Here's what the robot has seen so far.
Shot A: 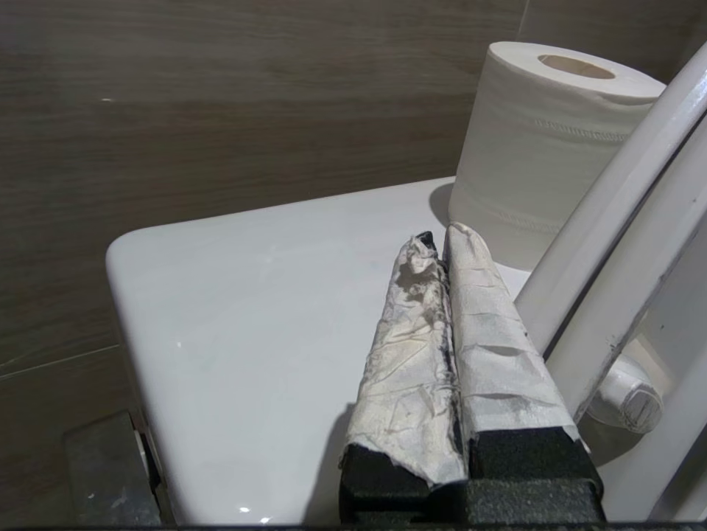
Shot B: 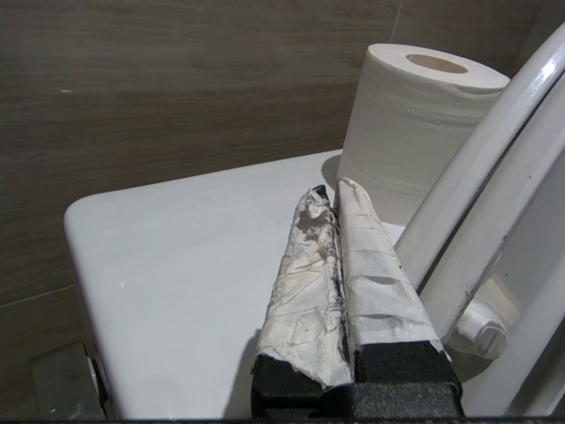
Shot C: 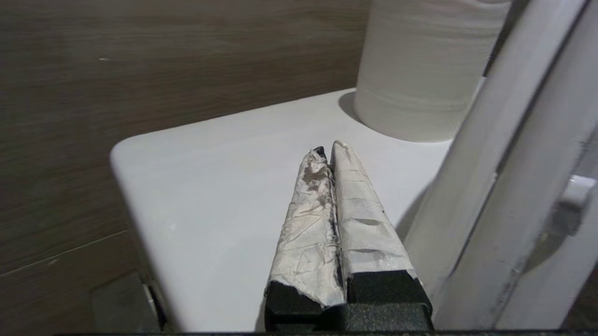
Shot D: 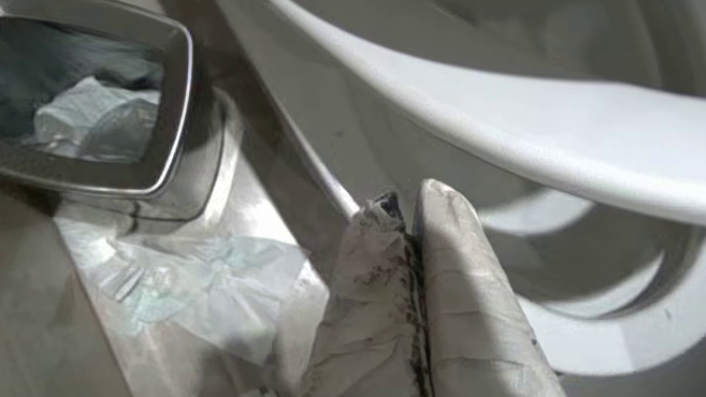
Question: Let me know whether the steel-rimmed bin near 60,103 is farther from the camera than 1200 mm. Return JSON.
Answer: {"value": false}

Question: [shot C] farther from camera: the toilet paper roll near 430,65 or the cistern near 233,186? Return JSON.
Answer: {"value": "toilet paper roll"}

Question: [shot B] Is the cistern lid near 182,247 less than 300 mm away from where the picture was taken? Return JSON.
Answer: {"value": true}

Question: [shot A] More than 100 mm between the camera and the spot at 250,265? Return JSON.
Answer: {"value": true}

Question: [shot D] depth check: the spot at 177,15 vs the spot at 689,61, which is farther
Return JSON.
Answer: {"value": "spot at 177,15"}

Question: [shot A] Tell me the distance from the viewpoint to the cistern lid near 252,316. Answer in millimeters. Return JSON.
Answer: {"value_mm": 217}

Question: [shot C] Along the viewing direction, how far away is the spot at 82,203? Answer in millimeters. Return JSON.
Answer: {"value_mm": 305}

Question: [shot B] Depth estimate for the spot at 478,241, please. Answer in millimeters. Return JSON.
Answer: {"value_mm": 114}

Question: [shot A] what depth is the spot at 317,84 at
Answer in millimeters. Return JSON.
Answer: {"value_mm": 374}

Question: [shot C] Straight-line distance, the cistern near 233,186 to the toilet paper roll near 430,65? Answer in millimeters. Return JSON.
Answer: {"value_mm": 158}

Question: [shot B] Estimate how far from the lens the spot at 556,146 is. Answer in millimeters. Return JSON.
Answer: {"value_mm": 111}

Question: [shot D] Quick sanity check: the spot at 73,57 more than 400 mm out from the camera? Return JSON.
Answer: {"value": true}

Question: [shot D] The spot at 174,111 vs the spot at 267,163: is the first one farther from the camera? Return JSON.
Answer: {"value": false}

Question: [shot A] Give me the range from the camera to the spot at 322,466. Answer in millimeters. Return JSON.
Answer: {"value_mm": 158}

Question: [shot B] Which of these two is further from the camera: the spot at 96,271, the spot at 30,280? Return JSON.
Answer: {"value": "spot at 30,280"}

